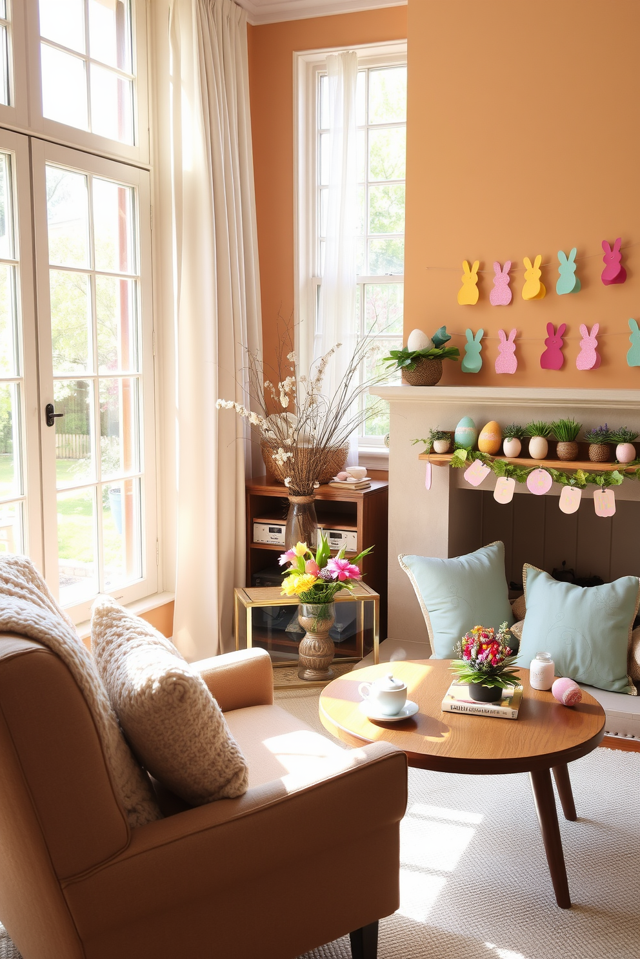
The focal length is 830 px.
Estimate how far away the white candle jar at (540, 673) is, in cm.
239.8
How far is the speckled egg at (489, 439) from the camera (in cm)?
333.8
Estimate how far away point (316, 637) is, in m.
3.44
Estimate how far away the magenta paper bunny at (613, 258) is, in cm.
315.4
